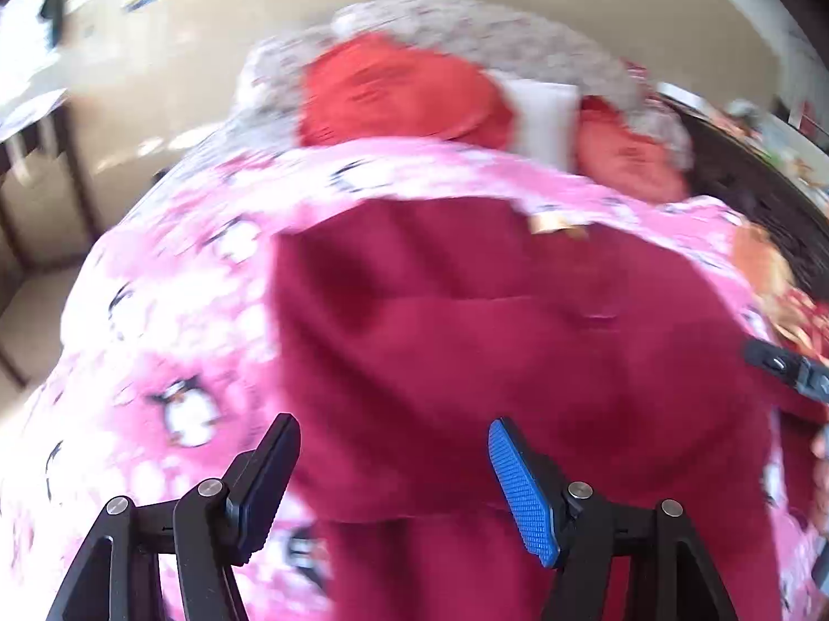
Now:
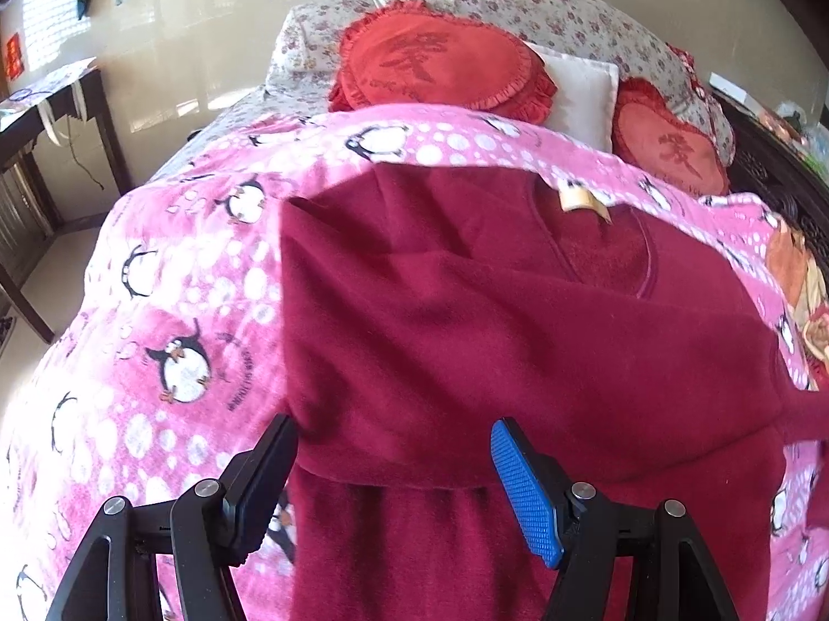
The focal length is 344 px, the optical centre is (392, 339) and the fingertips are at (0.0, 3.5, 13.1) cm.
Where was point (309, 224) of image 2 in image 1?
[306, 261]
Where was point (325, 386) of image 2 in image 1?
[336, 419]
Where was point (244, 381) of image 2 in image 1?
[254, 421]
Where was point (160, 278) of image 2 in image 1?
[150, 319]
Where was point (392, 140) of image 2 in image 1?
[374, 174]
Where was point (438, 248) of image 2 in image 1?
[427, 278]
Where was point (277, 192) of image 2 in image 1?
[267, 229]
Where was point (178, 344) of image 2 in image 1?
[180, 387]
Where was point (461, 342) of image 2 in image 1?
[455, 369]
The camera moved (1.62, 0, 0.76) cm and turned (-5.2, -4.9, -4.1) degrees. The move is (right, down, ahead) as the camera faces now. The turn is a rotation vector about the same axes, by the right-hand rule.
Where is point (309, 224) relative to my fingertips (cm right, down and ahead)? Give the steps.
Match in image 1: (306, 261)
Lens distortion: small
With the camera's turn undone = (306, 261) rotated by (5.2, 4.9, 4.1) degrees = (342, 224)
Shift in x = 342 - 309 = 33 px
Pixels from centre = 342 - 392 = -50 px
Depth = (focal length × move right - pixels from centre × move ahead) / shift = (344 × 1.62 - (-50) × 0.76) / 33 = (557.28 - (-38)) / 33 = 595.28 / 33 = 18.0 cm
Right of the camera ≈ -4.6 cm
Down from the camera ≈ -6.4 cm
Offset = (right, down, depth) - fingertips = (-4.6, -6.4, 18.0) - (0.0, 3.5, 13.1) = (-4.6, -9.9, 4.9) cm
Is that point where the fingertips would close? no
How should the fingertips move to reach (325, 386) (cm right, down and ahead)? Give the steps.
Match in image 1: (336, 419)
Lens distortion: small
With the camera's turn undone = (336, 419) rotated by (5.2, 4.9, 4.1) degrees = (362, 383)
Shift in x = 362 - 325 = 37 px
Pixels from centre = 362 - 392 = -30 px
Depth = (focal length × move right - pixels from centre × move ahead) / shift = (344 × 1.62 - (-30) × 0.76) / 37 = (557.28 - (-22.8)) / 37 = 580.08 / 37 = 15.7 cm
Right of the camera = (x - centre x) × depth / focal length = (325 - 392) × 15.7 / 344 = -3.1 cm
Down from the camera = (y - centre y) × depth / focal length = (386 - 339) × 15.7 / 344 = 2.1 cm
Offset = (right, down, depth) - fingertips = (-3.1, 2.1, 15.7) - (0.0, 3.5, 13.1) = (-3.1, -1.4, 2.6) cm
Is that point where the fingertips would close? no
